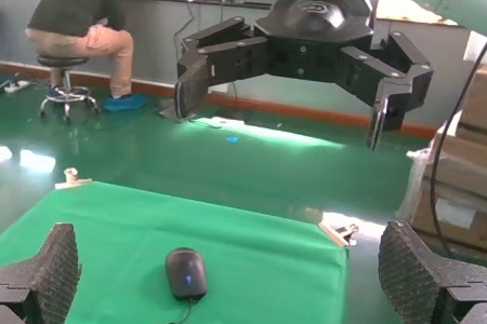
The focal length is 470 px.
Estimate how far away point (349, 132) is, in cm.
371.6
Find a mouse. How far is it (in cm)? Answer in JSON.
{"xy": [184, 272], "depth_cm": 75.6}
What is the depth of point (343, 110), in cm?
377.6
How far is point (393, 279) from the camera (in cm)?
14.5
